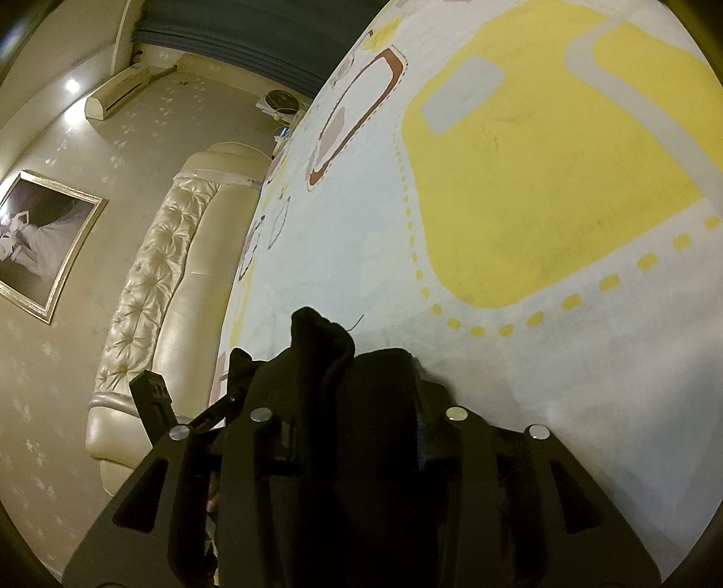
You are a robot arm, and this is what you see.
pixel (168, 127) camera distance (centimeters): 154
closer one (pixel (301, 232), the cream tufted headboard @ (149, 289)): pixel (301, 232)
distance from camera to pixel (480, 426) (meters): 0.07
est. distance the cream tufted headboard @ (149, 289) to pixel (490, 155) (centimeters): 132
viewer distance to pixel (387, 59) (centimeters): 30
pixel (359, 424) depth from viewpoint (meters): 0.09
